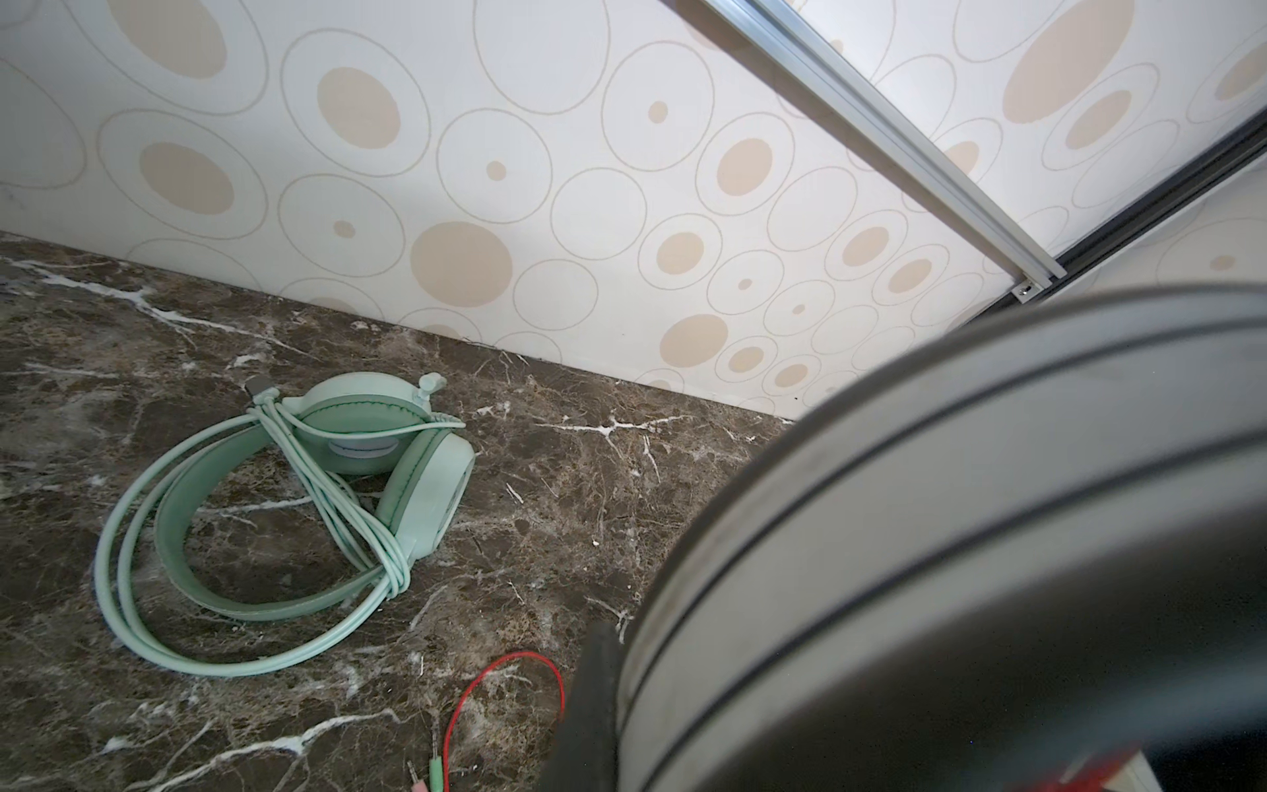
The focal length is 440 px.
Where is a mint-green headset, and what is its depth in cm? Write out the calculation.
Pixel: (340, 430)
Edge pixels: (210, 427), (372, 612)
Size in the image = √((372 - 210)² + (612 - 427)²) = 246 px
Real size ≈ 17.6 cm
Depth = focal length × real size / size in the image = 440 × 17.6 / 246 = 31.5 cm
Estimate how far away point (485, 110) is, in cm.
37.6
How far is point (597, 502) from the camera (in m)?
0.528
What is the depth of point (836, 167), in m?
0.479
